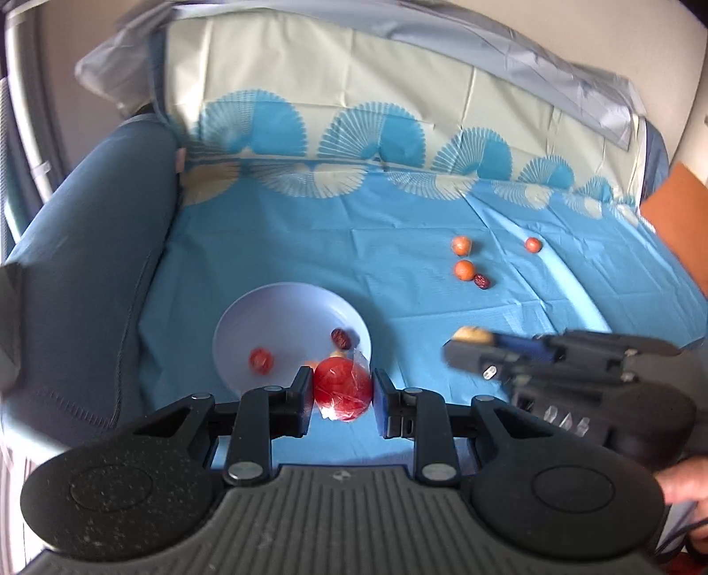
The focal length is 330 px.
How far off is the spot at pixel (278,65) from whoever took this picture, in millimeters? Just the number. 557
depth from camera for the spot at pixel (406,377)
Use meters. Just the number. 0.406
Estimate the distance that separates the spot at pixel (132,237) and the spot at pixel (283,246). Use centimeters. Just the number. 25.2
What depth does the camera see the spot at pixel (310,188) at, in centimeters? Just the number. 68.3
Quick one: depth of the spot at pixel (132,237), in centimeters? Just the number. 39.8
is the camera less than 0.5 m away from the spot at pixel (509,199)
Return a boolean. False
